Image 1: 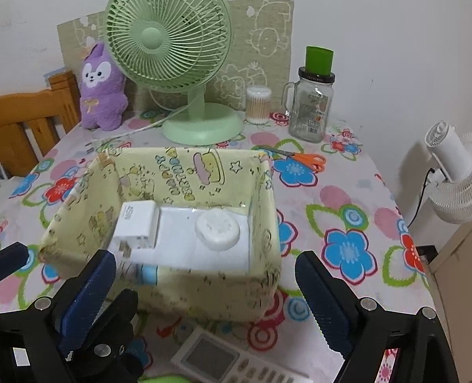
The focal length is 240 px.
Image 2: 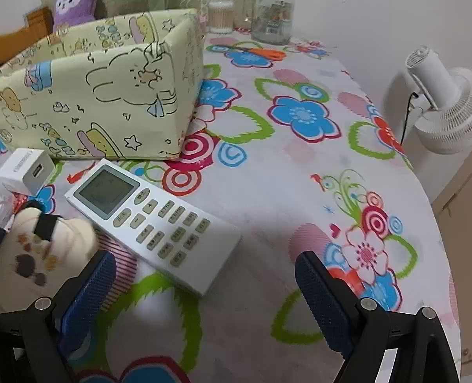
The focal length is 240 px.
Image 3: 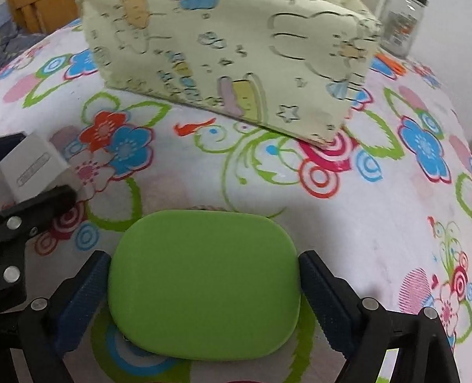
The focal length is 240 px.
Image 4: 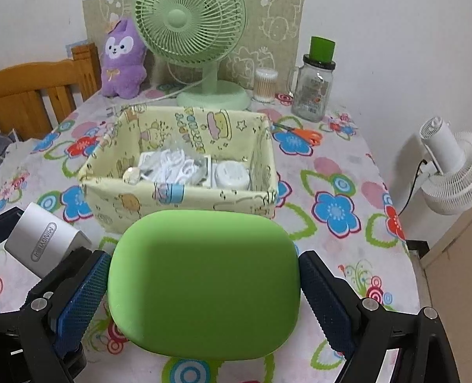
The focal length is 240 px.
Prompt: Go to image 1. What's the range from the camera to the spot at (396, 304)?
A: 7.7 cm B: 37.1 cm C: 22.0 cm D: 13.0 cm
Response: C

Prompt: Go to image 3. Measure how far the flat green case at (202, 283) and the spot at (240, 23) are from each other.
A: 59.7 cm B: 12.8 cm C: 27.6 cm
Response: B

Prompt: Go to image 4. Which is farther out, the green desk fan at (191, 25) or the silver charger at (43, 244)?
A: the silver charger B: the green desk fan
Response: B

